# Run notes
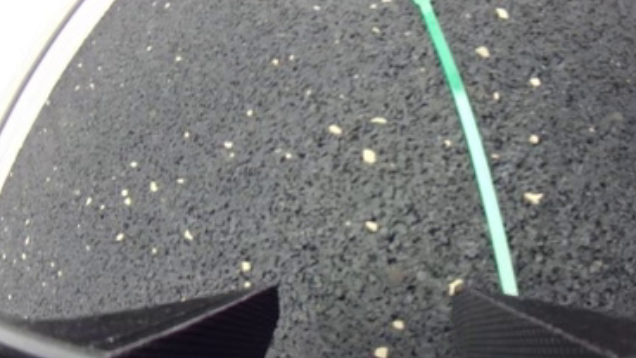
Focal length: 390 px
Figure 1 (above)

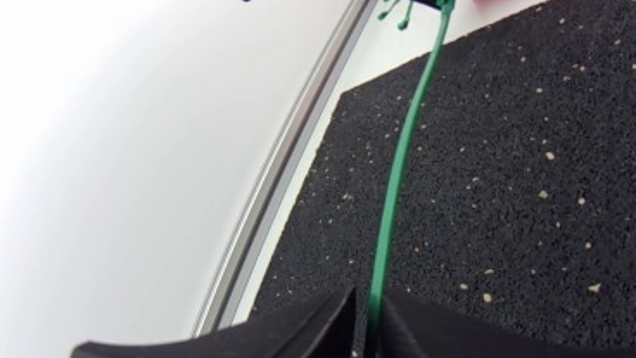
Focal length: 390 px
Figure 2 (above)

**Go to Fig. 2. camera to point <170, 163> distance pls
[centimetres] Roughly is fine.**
54

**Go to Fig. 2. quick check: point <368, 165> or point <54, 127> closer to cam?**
point <368, 165>

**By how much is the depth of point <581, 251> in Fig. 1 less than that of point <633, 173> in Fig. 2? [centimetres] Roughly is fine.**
4

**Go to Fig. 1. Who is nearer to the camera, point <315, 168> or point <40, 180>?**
point <315, 168>

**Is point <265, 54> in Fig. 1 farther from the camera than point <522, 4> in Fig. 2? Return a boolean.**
False

